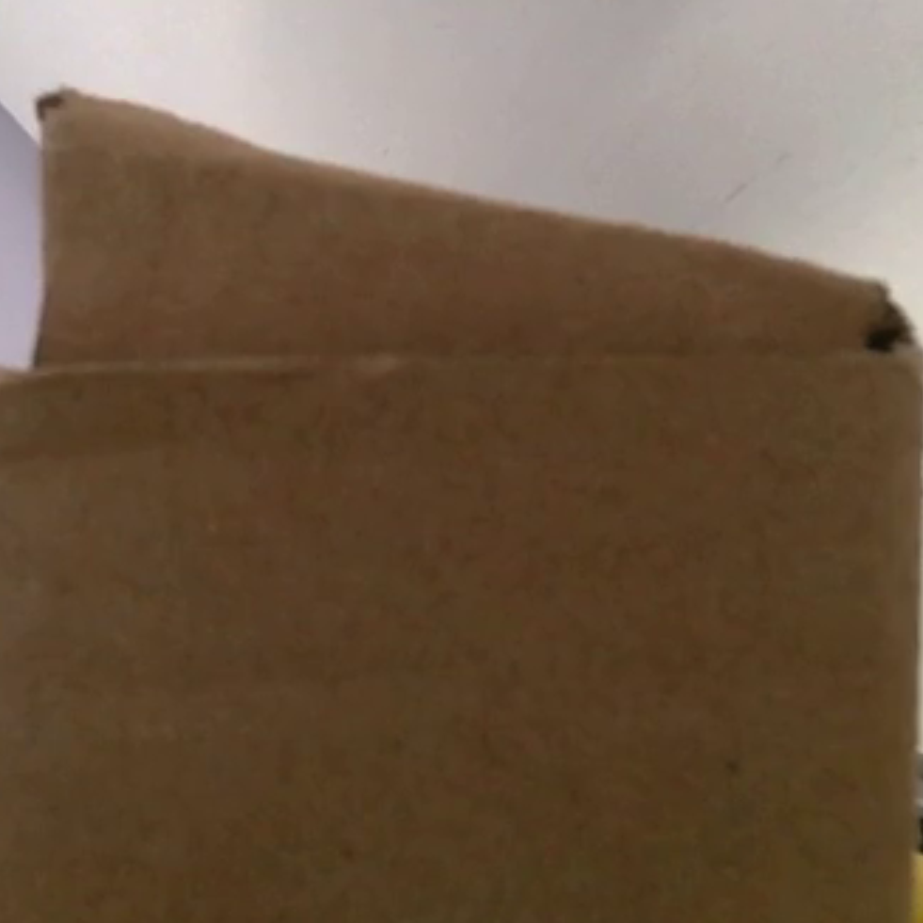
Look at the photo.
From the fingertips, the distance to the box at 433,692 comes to 5 centimeters.
